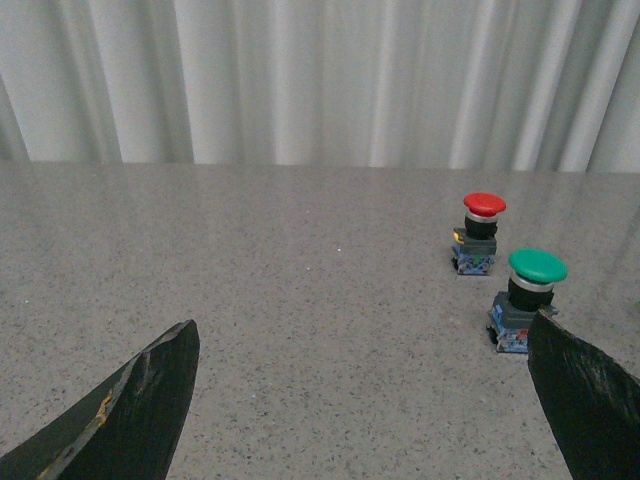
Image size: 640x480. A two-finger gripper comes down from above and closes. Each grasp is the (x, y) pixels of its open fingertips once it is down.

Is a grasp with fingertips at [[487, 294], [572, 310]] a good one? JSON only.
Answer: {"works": true}

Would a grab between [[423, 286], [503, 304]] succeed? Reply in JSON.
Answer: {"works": false, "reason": "finger_hits_object"}

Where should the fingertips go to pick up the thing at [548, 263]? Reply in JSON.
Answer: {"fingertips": [[474, 293], [583, 301]]}

